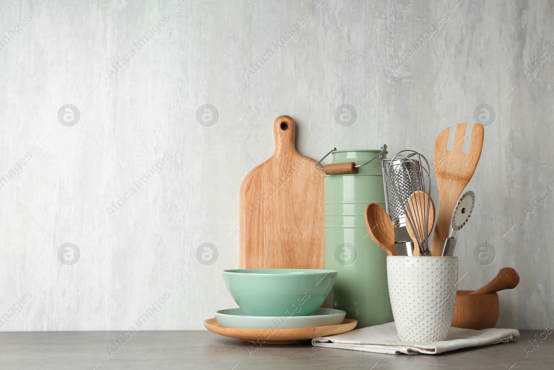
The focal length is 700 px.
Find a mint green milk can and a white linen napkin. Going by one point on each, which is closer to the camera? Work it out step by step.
Mint green milk can: at (354, 237), depth: about 123.0 cm
White linen napkin: at (396, 345), depth: about 105.9 cm
Comparison: 105.9 < 123.0
Closer: white linen napkin
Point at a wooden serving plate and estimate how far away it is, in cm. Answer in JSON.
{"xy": [279, 332], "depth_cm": 109.0}
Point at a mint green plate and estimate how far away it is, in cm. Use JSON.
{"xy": [278, 321], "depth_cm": 109.9}
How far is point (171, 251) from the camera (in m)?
1.32
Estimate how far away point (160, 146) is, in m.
1.34
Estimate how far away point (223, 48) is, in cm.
136.5
